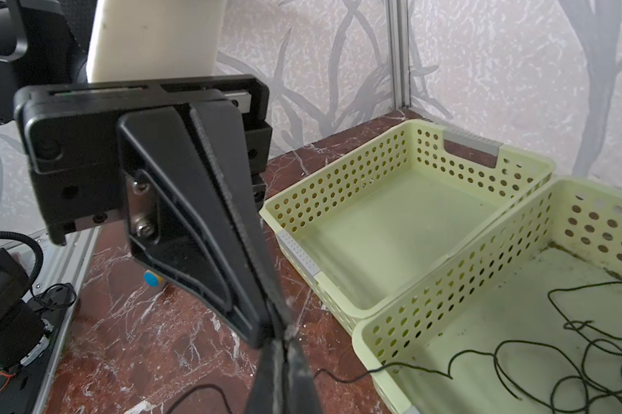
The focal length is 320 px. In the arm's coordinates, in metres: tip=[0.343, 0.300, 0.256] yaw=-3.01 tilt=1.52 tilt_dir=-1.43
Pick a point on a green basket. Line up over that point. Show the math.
Green basket: at (374, 219)
Where the gripper would land: (282, 350)
Error right in the picture ≈ 0.086 m
Error up in the picture ≈ 0.320 m
Picture right, in the arm's axes = (cos(yaw), sin(yaw)) = (cos(-3.01), sin(-3.01)) = (-0.991, -0.131)
Picture up, in the arm's axes = (-sin(yaw), cos(yaw)) = (0.131, -0.991)
Move = error right * picture right + error up * picture up = 0.086 * (-0.991, -0.131) + 0.320 * (0.131, -0.991) = (-0.043, -0.328) m
Target = tip + move = (0.343, 0.300) + (-0.043, -0.328) = (0.300, -0.028) m
Length of the move = sqrt((-0.043)^2 + (-0.328)^2) = 0.331 m
Lined up before the move (within 0.02 m)? 0.331 >= 0.02, so no
